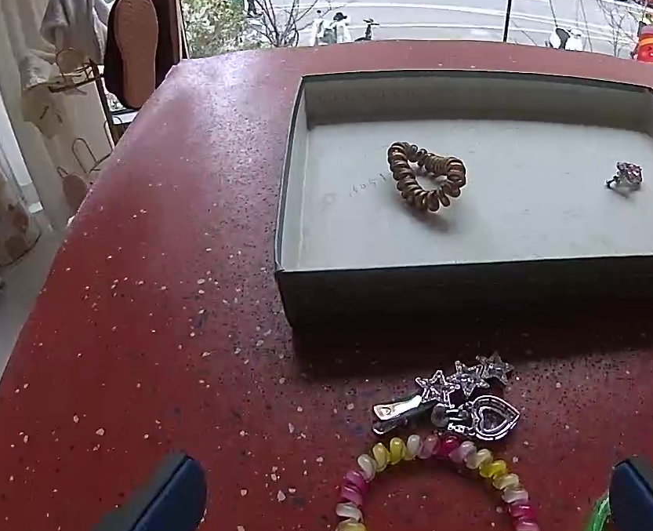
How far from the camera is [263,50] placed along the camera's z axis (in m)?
0.492

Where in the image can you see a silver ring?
(625,173)

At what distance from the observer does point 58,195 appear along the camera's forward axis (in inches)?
43.89

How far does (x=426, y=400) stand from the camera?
174mm

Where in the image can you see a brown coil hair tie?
(426, 173)

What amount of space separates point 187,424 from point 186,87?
358mm

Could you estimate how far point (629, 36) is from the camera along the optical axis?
0.996 meters

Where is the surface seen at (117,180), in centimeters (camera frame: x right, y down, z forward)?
(-15.5, -6.4, 33.1)

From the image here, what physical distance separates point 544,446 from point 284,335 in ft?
0.396

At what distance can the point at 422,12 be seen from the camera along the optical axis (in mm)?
1077

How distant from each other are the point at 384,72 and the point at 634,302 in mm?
235

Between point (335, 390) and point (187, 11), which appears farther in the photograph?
point (187, 11)

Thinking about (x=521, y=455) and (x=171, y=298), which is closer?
(x=521, y=455)

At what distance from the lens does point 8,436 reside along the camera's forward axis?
0.189 m

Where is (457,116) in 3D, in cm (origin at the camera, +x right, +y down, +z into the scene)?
(9.5, -11.4, 34.5)

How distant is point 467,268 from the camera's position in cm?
18.6

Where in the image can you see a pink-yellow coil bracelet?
[437,529]

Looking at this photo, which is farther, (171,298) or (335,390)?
(171,298)

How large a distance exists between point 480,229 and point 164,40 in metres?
0.908

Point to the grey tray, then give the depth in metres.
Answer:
[526,270], 0.187 metres

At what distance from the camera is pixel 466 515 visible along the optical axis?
14.8cm
